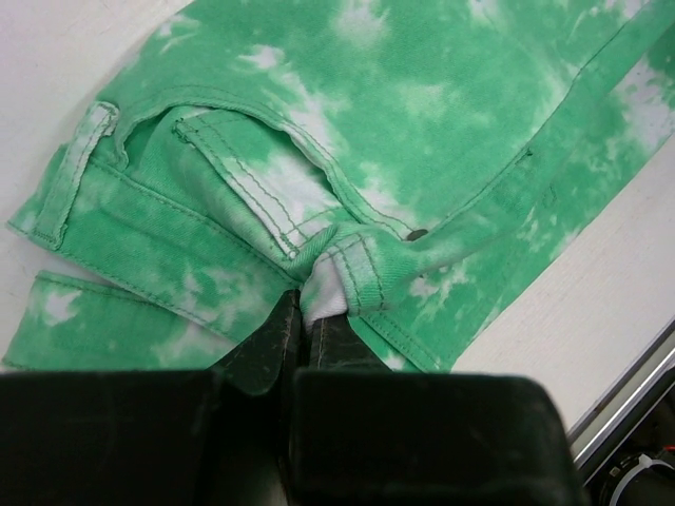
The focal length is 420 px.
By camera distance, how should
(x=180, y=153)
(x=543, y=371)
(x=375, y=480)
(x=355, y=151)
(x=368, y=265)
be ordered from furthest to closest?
(x=543, y=371) → (x=355, y=151) → (x=180, y=153) → (x=368, y=265) → (x=375, y=480)

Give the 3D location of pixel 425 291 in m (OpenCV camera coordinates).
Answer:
(0.054, 0.019, 0.234)

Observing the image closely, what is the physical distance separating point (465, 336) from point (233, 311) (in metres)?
0.144

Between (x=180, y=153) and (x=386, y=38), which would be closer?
(x=180, y=153)

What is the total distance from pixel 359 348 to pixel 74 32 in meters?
0.195

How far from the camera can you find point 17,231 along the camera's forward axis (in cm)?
18.0

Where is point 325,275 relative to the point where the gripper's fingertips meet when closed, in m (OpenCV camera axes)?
(0.004, -0.011, -0.020)

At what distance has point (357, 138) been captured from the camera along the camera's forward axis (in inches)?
8.21

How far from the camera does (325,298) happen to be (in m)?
0.124

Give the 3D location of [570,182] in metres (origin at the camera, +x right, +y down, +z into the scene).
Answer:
(0.153, -0.047, 0.262)

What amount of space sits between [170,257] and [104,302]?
44 millimetres

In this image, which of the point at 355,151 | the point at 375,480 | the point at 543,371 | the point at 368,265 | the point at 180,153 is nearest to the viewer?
the point at 375,480

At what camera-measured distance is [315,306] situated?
0.404 ft

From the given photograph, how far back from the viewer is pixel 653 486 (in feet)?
0.938

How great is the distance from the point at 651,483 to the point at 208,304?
32.8 cm

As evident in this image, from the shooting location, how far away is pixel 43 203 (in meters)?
0.179

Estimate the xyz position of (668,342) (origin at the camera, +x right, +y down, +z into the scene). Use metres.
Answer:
(0.265, 0.067, 0.320)

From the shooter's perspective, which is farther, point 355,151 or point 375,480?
point 355,151

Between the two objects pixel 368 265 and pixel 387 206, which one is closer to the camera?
pixel 368 265

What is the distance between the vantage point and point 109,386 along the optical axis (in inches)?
1.33

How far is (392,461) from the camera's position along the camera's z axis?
0.099 feet

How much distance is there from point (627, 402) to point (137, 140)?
381 millimetres

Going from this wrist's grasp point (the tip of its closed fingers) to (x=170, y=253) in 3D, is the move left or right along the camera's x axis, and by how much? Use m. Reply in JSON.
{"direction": "left", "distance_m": 0.065}

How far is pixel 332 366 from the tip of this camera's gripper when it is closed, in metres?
0.068

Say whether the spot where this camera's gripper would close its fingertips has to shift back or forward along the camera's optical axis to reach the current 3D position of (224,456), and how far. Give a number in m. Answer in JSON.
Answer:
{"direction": "back", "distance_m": 0.100}

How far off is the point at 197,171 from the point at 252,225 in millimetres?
33

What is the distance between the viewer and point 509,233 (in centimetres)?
24.4
